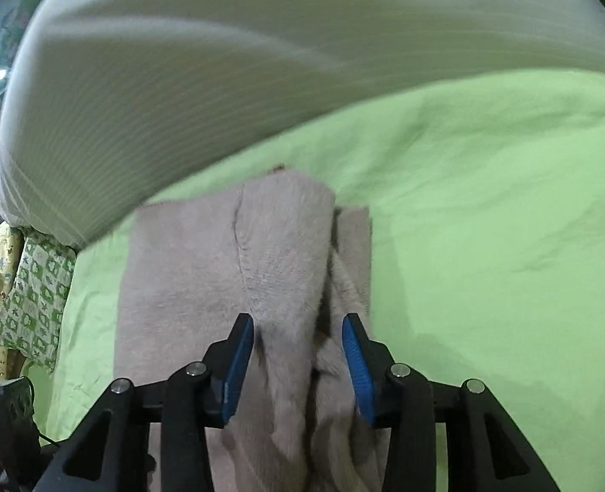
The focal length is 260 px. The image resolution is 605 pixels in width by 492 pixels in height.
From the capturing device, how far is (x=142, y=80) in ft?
0.652

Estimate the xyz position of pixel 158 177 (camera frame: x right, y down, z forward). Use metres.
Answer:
(-0.199, -0.096, 0.314)

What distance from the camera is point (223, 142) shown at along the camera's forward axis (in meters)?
0.279

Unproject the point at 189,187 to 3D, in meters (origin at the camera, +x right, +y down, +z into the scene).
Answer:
(-0.137, -0.072, 0.292)

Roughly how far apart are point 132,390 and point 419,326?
0.150 m

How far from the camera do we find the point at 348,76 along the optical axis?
8.67 inches

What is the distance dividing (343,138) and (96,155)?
0.330 metres

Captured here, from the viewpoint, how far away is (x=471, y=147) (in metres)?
0.170

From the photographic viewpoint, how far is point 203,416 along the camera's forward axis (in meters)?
0.060

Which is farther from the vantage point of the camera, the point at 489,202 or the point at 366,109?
the point at 366,109

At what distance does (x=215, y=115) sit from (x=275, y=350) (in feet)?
0.808

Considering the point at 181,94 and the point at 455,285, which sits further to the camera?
the point at 181,94

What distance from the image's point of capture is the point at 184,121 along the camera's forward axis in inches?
9.90

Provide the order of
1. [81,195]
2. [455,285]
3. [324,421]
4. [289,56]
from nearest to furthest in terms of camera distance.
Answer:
[324,421]
[455,285]
[289,56]
[81,195]

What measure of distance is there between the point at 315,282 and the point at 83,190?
0.428m

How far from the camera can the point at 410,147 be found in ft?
0.637

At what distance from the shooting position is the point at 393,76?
216 millimetres

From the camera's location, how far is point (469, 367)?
0.386 ft

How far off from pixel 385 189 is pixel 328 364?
0.440 ft

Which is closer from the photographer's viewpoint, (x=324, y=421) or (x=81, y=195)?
(x=324, y=421)

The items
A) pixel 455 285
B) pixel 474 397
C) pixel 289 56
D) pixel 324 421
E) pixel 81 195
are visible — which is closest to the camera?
pixel 474 397

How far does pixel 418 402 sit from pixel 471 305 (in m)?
0.100

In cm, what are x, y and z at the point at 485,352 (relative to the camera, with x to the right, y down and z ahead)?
(10.8, 6.1, 11.6)
